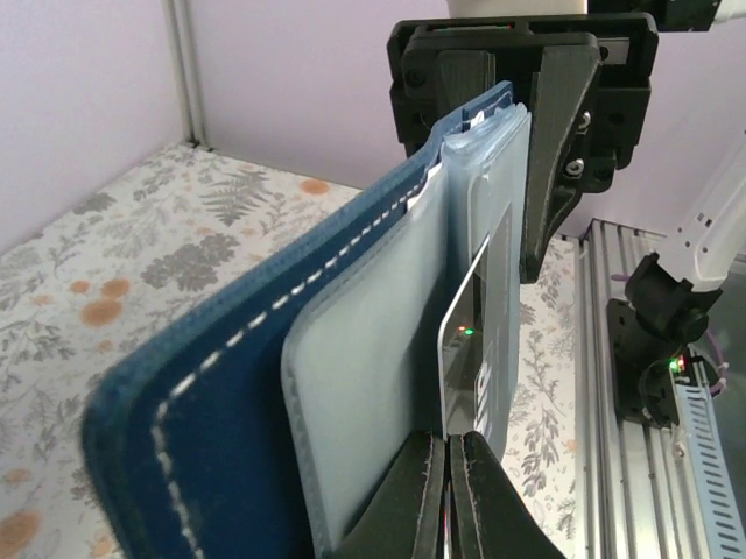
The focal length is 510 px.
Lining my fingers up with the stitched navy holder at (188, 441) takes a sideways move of twenty-five millimetres to the left.
